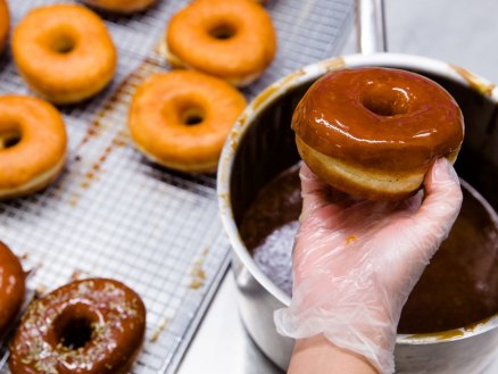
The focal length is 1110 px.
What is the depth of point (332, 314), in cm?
62.9
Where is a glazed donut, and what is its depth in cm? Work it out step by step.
Location: (376, 130)
Opposite edges: (295, 132), (463, 130)
Size in the image = √((463 - 295)² + (132 - 130)²) = 168 px
Real size ≈ 9.3 cm
Depth = focal length · real size / size in the image = 1110 · 9.3 / 168 = 61.4 cm
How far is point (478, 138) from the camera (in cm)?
74.7
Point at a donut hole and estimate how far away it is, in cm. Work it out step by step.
Location: (387, 101)
Opposite edges: (360, 100), (408, 104)
Size in the image = √((408 - 360)² + (104 - 100)²) = 48 px
Real size ≈ 2.7 cm
Depth = focal length · real size / size in the image = 1110 · 2.7 / 48 = 62.4 cm
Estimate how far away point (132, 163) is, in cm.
88.5
